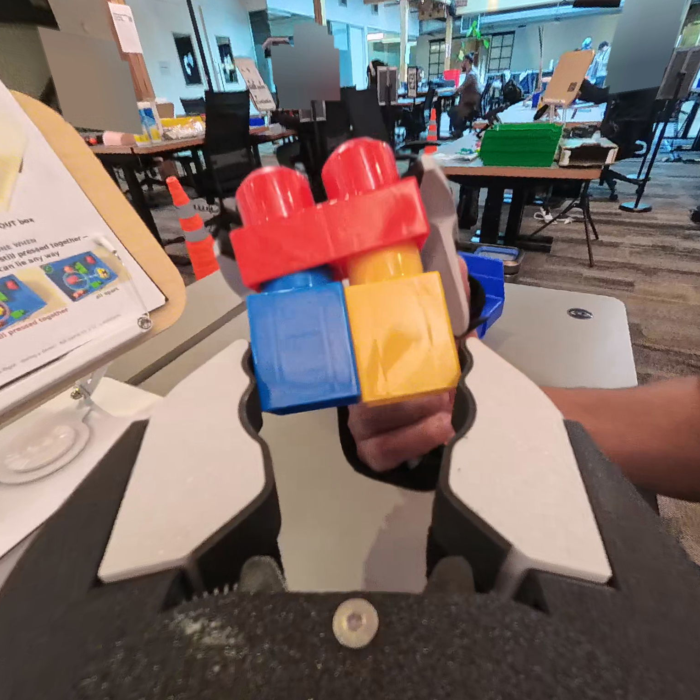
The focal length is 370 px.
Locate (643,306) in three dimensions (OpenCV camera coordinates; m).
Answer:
(1.556, -0.228, 1.914)

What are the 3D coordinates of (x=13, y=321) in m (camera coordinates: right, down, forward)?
(-0.261, -0.022, 0.298)

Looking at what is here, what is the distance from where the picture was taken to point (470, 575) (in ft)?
0.181

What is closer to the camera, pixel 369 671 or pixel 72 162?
pixel 369 671

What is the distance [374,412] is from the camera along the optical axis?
0.186m

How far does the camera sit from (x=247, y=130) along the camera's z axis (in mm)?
2909

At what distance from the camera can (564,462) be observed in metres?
0.074

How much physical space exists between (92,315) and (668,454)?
19.16 inches

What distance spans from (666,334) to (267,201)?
218.4cm

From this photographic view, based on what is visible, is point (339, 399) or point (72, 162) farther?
point (72, 162)

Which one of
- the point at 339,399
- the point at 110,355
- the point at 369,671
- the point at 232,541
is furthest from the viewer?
the point at 110,355

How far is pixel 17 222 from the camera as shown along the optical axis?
0.318 m

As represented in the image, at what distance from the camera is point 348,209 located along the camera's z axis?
0.119 meters

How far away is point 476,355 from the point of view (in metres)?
0.111

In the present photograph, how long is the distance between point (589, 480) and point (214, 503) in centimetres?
7.3

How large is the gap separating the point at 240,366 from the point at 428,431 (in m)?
0.110

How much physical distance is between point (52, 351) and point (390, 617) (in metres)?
0.360

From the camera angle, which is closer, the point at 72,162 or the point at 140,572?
the point at 140,572

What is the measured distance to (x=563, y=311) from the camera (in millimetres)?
567

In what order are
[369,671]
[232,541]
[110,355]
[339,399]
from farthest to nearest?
1. [110,355]
2. [339,399]
3. [232,541]
4. [369,671]

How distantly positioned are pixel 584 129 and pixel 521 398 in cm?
225.1

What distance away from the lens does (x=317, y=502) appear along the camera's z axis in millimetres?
328

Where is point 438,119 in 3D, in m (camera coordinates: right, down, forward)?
(1.189, -3.060, 5.037)
